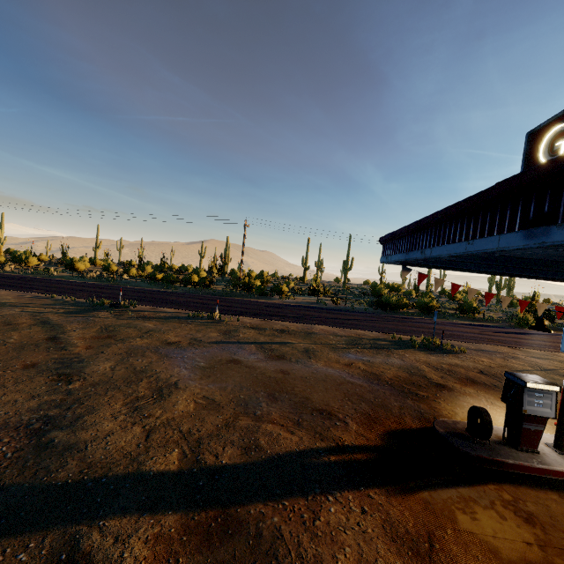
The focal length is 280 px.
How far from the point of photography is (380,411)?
760cm

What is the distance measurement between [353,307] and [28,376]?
2497cm

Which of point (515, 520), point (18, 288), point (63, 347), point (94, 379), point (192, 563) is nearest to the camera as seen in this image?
point (192, 563)

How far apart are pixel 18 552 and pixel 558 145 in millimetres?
9963

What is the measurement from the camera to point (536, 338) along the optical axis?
19641 mm

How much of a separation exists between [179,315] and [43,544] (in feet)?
44.0

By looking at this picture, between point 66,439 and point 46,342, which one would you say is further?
point 46,342

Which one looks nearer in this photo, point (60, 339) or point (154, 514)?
point (154, 514)

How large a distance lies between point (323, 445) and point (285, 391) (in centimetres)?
243

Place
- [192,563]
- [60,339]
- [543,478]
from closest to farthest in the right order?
[192,563], [543,478], [60,339]

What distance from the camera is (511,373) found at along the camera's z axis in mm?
6371

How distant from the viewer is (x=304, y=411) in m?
7.12

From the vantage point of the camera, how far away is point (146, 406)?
6.59 m

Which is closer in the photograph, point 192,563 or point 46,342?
point 192,563

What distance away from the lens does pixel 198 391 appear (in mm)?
7559

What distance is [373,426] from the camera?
267 inches

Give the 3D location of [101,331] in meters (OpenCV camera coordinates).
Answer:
(-7.82, 2.16, 12.24)

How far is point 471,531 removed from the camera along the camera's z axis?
13.6 ft

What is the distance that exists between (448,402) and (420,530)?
530 centimetres

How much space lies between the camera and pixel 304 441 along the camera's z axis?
19.3 feet

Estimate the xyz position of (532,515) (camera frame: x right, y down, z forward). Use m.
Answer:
(4.05, 3.78, 4.55)

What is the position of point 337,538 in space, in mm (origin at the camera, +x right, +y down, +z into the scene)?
(739, 3448, 3785)

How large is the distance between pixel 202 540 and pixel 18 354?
9.24 metres
